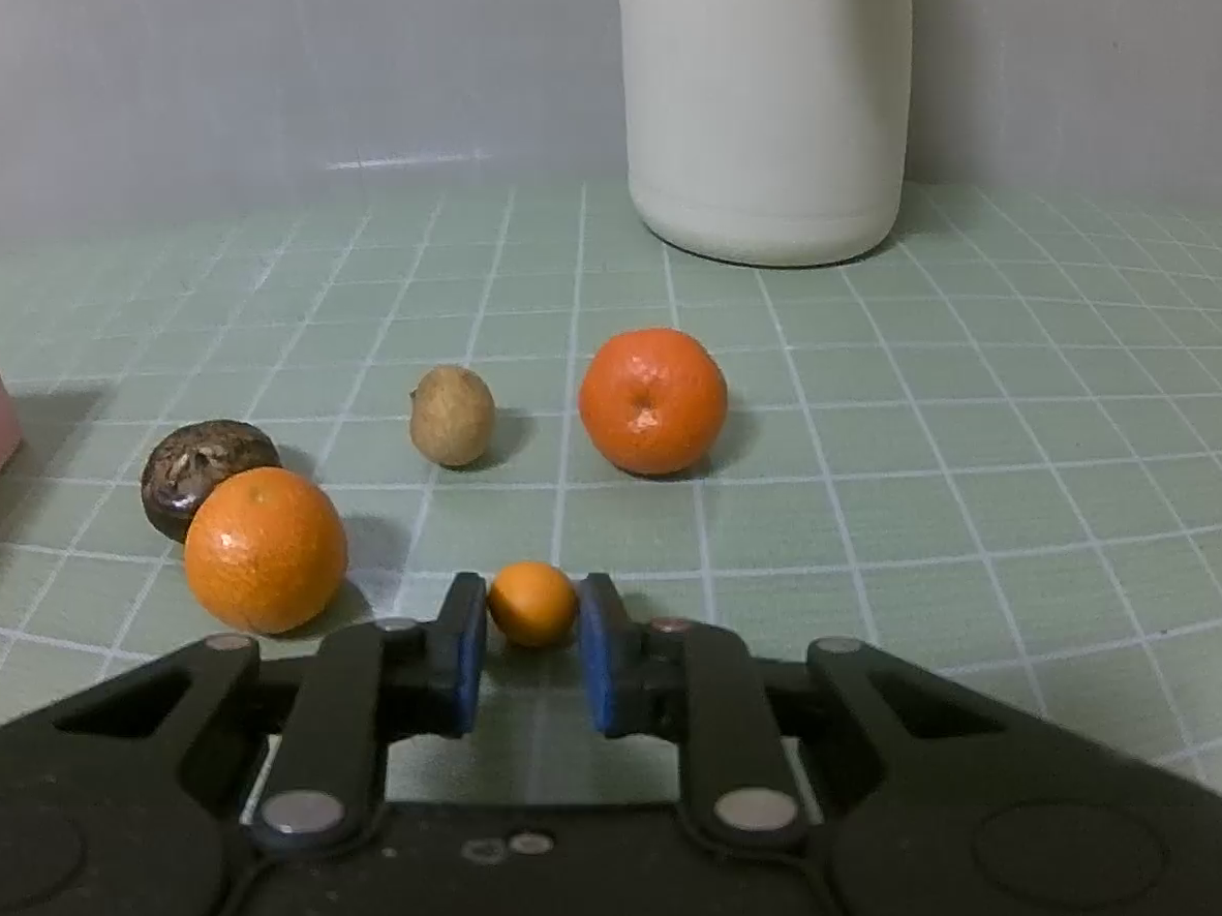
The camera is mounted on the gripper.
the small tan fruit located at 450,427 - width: 22 mm
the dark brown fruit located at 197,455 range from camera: 184 mm
